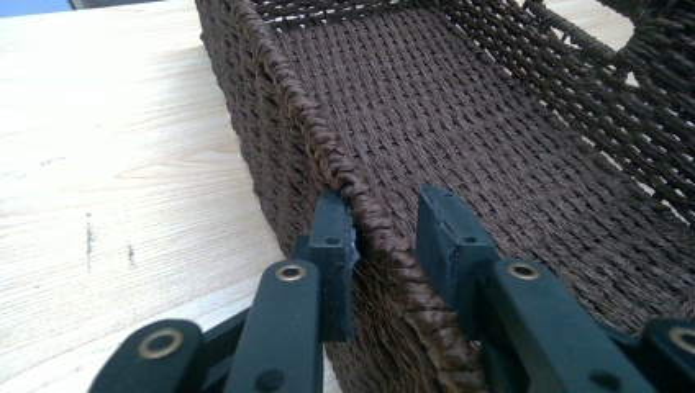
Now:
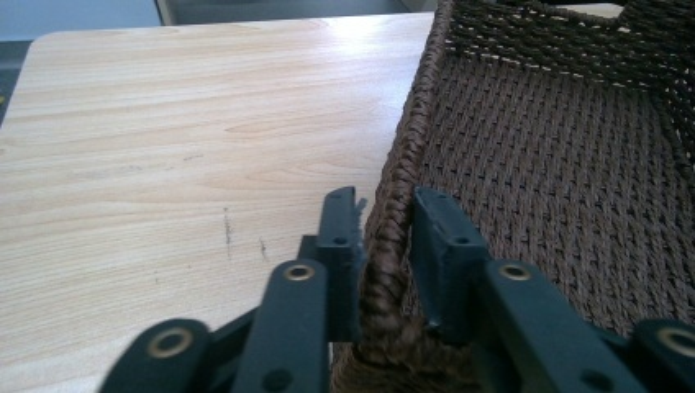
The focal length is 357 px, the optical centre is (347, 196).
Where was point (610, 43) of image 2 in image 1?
out of view
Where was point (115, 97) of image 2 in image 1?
out of view
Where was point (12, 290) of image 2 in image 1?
out of view
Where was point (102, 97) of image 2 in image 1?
out of view
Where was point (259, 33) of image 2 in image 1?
[144, 16]
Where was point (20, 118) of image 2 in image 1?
out of view
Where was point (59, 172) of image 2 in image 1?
out of view
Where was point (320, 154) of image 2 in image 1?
[205, 142]
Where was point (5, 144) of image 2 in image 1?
out of view
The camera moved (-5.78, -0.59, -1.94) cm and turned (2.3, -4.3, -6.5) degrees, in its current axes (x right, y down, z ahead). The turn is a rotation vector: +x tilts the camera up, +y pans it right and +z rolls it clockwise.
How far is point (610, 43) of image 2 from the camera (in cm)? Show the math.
Match in image 1: out of view, so can't triangulate
Estimated depth ≈ 31.8 cm
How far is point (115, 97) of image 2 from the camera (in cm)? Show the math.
Match in image 1: out of view, so can't triangulate
Estimated depth ≈ 30.5 cm
